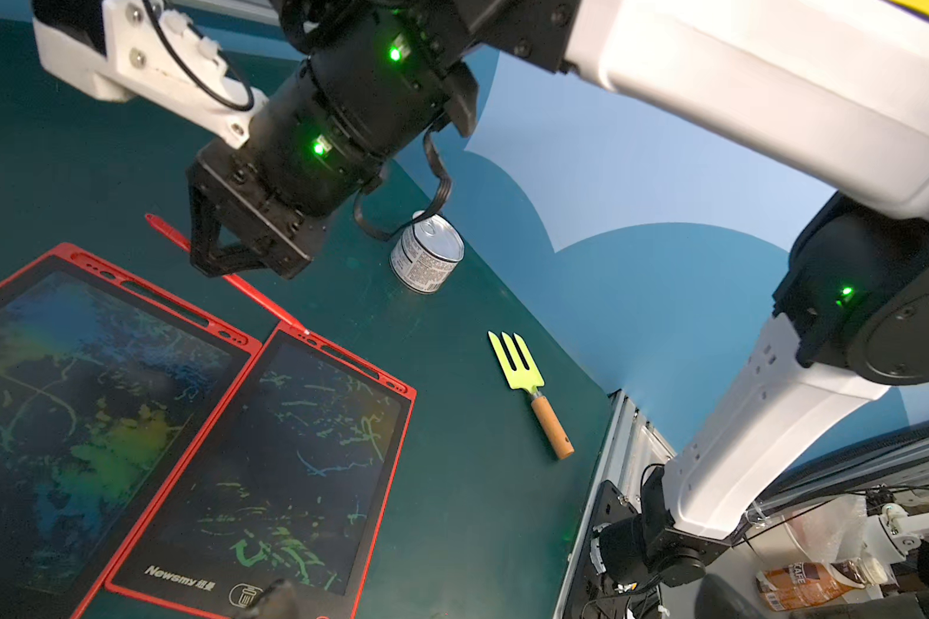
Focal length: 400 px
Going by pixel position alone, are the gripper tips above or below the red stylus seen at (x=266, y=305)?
Below
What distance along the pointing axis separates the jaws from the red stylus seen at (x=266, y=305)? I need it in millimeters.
Roughly 273 millimeters
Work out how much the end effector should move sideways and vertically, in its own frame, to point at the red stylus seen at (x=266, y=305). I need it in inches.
8.1 inches left; 1.2 inches down
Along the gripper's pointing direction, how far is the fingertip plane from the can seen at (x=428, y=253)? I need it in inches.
Roughly 15.5 inches
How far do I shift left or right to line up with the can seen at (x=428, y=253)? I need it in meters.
0.079 meters left
